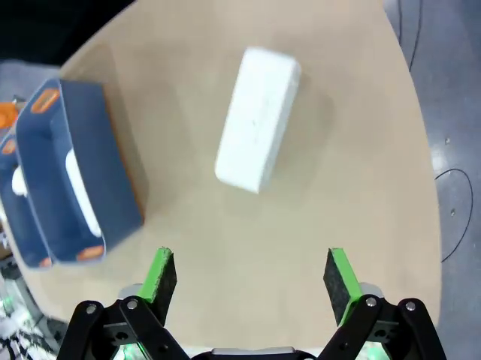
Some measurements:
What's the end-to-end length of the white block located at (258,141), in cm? approximately 13.5cm
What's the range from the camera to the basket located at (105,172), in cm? approximately 36.2cm
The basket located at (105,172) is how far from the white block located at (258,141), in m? approximately 0.242m
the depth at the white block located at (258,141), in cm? approximately 24.9cm
